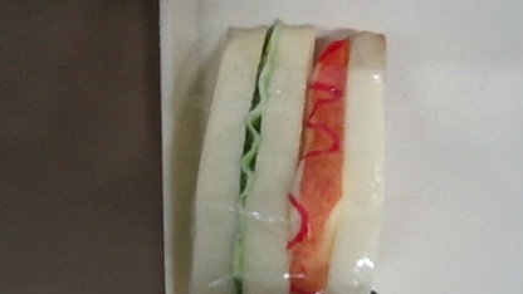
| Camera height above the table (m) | 0.16 |
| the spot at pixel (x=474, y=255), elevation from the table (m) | 0.00 |
